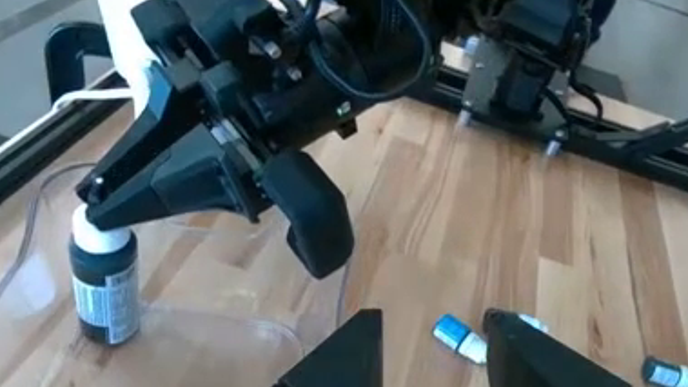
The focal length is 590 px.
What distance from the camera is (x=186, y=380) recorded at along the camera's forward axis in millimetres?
365

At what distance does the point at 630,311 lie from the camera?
484 mm

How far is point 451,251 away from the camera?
50.3 centimetres

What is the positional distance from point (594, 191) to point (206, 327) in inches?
17.22

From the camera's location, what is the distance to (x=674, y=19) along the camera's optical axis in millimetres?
3648

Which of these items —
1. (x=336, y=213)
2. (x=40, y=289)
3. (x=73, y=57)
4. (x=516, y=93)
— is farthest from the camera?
(x=516, y=93)

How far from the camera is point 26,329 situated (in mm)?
375

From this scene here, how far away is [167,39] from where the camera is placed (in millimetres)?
285

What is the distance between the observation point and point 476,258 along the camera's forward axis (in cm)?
50.0

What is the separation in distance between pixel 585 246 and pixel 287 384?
20.76 inches

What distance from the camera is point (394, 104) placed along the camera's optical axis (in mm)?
679

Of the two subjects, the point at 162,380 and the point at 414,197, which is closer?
the point at 162,380

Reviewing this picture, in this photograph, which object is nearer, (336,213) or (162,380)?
(336,213)

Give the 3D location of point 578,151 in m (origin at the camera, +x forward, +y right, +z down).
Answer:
(0.677, 0.276, -0.049)

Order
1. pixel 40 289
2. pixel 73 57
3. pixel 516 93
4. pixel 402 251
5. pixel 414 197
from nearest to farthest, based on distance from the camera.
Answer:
pixel 40 289 < pixel 402 251 < pixel 414 197 < pixel 73 57 < pixel 516 93

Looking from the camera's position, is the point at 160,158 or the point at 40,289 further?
the point at 40,289

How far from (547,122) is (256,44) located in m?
0.489

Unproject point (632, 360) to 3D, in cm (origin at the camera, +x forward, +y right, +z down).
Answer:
(44.0, 23.0, 13.2)

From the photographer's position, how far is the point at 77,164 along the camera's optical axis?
0.501 meters

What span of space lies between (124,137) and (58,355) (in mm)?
151

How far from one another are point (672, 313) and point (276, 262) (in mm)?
348

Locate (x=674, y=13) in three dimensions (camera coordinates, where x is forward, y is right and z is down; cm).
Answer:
(371.9, 214.3, -116.6)
